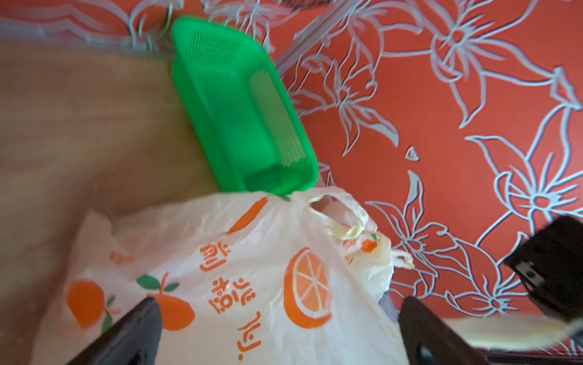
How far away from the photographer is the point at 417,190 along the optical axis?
2.345ft

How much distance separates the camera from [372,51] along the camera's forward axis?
2.229ft

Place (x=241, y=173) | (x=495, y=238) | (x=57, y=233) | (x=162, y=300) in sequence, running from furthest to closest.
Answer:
(x=495, y=238) → (x=241, y=173) → (x=57, y=233) → (x=162, y=300)

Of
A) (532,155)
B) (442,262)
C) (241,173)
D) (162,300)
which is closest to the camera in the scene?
(162,300)

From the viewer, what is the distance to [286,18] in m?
0.625

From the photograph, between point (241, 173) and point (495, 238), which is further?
point (495, 238)

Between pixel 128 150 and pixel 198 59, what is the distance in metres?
0.256

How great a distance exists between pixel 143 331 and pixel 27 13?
1.560 feet

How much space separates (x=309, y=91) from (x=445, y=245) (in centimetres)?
59.4

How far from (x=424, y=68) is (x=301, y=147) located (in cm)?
37.2

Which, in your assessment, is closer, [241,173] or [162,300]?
[162,300]

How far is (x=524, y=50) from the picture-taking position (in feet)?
1.733

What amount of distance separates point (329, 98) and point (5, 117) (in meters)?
0.713

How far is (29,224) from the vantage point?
0.264 meters

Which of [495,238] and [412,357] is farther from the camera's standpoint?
[495,238]

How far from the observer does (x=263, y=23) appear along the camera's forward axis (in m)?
0.599

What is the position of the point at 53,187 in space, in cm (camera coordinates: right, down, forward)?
(-30.0, 0.5, 29.0)

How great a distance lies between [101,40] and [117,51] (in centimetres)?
3.0

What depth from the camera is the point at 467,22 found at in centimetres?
56.2

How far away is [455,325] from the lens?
185 millimetres

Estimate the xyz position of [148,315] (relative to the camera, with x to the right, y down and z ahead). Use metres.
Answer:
(-0.053, 0.046, 0.089)

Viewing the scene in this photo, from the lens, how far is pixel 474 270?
69.4cm

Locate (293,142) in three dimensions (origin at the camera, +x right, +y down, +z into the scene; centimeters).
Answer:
(0.3, -9.5, 60.4)
